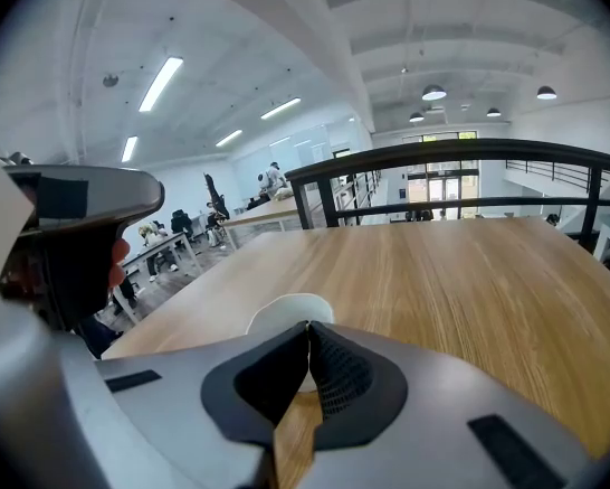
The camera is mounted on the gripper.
1. What distance separates point column 367, row 271 from the camera (centimeters)?
36 cm
2. I want the one farther from the camera, point column 358, row 298 or point column 192, row 163.
Point column 192, row 163
3. For point column 268, row 138 and point column 426, row 274, which is farther from the camera?
Point column 268, row 138
4. Could you figure out which of point column 266, row 265 and point column 228, row 148 is farther away?
Point column 228, row 148
5. How far is point column 228, row 148 from point column 192, row 163 (centimeters)?
146 cm
